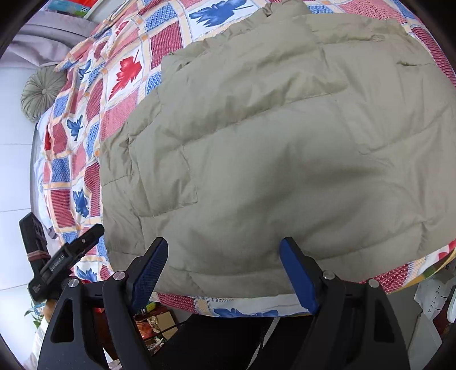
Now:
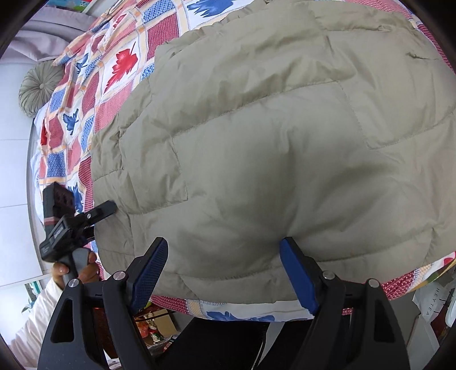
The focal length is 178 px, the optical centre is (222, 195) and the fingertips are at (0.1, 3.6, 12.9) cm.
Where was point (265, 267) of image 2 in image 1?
[266, 265]
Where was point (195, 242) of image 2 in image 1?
[203, 241]
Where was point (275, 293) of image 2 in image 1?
[277, 288]
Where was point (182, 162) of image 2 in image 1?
[192, 168]
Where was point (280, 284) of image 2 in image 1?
[281, 280]
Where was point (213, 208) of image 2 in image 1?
[219, 210]
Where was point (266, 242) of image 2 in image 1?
[267, 241]
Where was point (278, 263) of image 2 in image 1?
[279, 262]
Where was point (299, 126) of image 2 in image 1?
[297, 136]
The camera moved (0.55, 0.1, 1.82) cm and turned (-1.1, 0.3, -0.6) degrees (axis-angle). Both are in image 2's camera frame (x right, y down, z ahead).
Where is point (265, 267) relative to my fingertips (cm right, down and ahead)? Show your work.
In image 1: (266, 265)
Lens distortion: small
Corrected for the turn = (266, 265) rotated by (1.1, -0.3, 0.6) degrees = (264, 261)
Disparity in y = 261 - 267 = -6 px, too small to triangulate
Depth: about 13.2 cm
Right of the camera: about 3.4 cm
Down from the camera: about 5.9 cm
From the fingertips = (right, down, depth) - fingertips = (3.4, 5.9, 13.2) - (0.1, 3.6, 12.9) = (3.3, 2.3, 0.3) cm
Between the fingers? no
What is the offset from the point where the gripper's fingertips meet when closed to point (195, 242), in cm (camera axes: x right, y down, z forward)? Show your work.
In image 1: (203, 241)
Lens distortion: small
Corrected for the turn = (203, 241) rotated by (1.1, -0.3, 0.6) degrees = (202, 237)
Disparity in x = 202 - 195 = 7 px, too small to triangulate
Depth: about 14.5 cm
Right of the camera = (x - centre x) * depth / focal length = (195 - 222) * 14.5 / 178 = -2.2 cm
Down from the camera = (y - centre y) * depth / focal length = (242 - 195) * 14.5 / 178 = 3.8 cm
From the fingertips = (right, down, depth) - fingertips = (-2.2, 3.8, 14.5) - (0.1, 3.6, 12.9) = (-2.3, 0.2, 1.6) cm
Between the fingers? maybe
